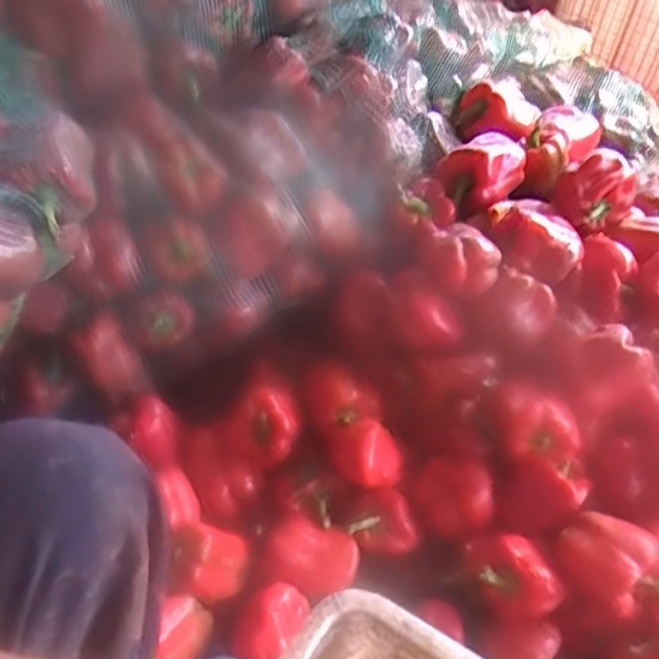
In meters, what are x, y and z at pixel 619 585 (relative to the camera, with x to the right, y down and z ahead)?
(0.284, 0.251, 0.651)

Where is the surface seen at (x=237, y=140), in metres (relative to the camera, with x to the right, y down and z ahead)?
(-0.136, -0.280, 0.985)

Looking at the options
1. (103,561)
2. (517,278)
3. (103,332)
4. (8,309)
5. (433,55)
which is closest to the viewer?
(103,561)

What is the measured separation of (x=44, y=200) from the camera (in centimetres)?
69.7

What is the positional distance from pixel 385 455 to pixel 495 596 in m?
0.188

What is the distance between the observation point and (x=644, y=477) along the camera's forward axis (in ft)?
2.467

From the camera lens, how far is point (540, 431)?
71.4 centimetres

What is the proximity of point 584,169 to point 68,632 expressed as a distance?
82.4 cm

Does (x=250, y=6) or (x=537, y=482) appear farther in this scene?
(x=250, y=6)

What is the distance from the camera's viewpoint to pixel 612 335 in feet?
2.402

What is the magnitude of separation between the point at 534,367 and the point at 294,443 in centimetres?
30.0

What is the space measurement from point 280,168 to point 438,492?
50.7 centimetres

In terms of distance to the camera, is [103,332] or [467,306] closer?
[467,306]

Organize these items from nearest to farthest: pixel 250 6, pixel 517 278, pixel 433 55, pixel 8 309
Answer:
pixel 8 309
pixel 517 278
pixel 250 6
pixel 433 55

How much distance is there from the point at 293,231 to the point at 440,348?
25.1cm

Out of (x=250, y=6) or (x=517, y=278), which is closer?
(x=517, y=278)

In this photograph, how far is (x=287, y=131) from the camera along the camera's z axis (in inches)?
36.65

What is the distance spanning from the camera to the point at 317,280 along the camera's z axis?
3.130ft

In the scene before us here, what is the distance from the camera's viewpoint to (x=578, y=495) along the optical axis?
0.733m

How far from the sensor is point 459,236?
2.642 ft

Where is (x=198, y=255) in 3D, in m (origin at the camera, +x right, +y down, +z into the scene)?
(-0.175, -0.099, 0.892)

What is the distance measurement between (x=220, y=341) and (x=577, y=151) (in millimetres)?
626

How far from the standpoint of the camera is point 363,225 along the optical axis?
98.2 centimetres
